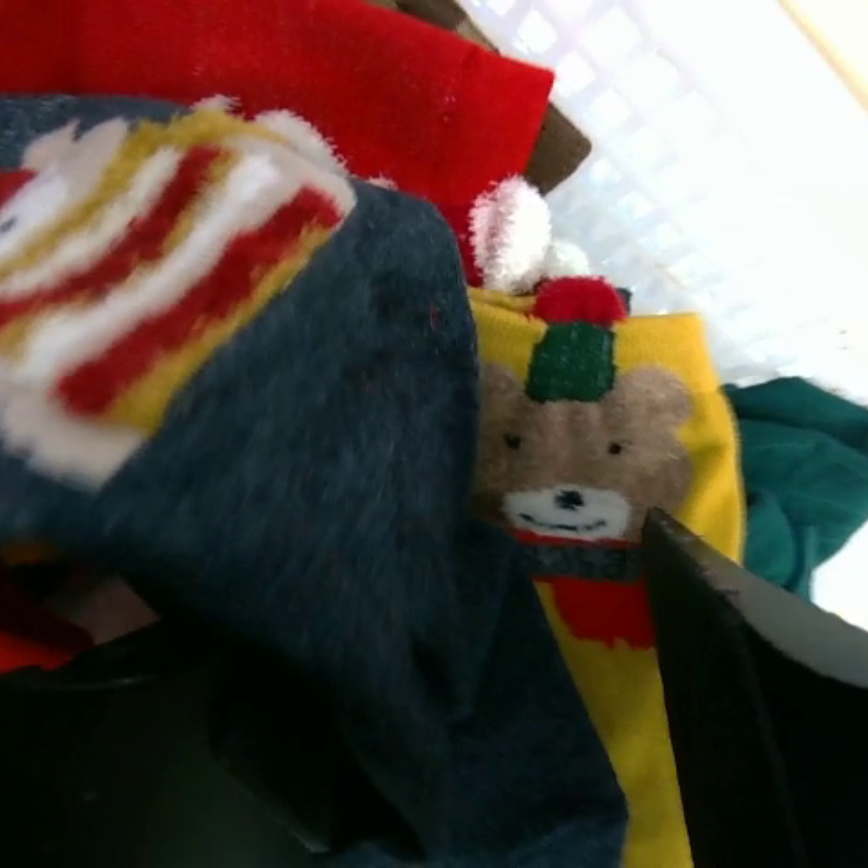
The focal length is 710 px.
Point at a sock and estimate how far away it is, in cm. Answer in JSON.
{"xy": [606, 424], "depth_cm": 14.8}
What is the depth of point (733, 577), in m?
0.103
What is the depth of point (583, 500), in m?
0.151
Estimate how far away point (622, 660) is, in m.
0.140
